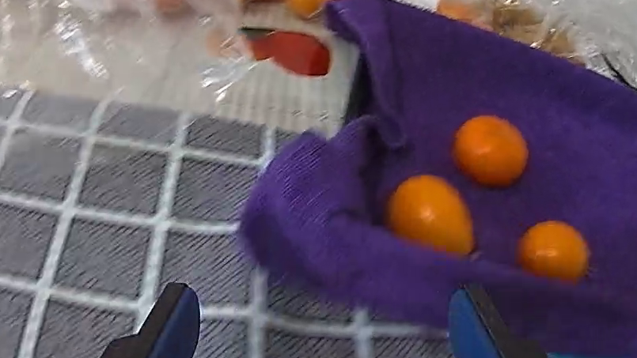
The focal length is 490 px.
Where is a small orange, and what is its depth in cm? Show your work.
Pixel: (426, 209)
Opposite edges: (390, 197), (472, 225)
Size in the image = sqrt((472 - 390)^2 + (225 - 197)^2) = 87 px
Real size ≈ 3.7 cm
Depth = focal length * real size / size in the image = 490 * 3.7 / 87 = 20.8 cm
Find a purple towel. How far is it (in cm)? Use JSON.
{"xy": [616, 163], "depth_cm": 29.8}
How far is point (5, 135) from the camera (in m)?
0.196
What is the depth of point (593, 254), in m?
0.231
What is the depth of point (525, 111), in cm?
31.6
